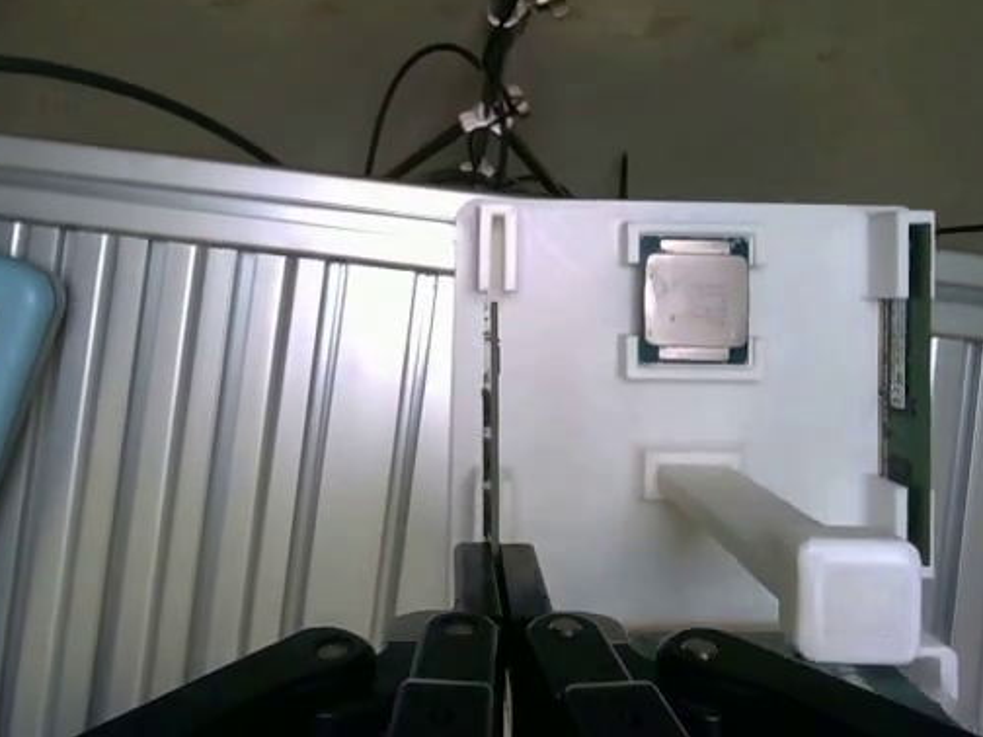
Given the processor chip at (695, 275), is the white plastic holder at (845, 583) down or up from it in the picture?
down
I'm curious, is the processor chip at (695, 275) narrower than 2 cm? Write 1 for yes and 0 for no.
0
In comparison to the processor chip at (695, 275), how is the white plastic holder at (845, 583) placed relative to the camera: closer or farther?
closer
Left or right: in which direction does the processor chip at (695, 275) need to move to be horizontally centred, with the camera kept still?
left
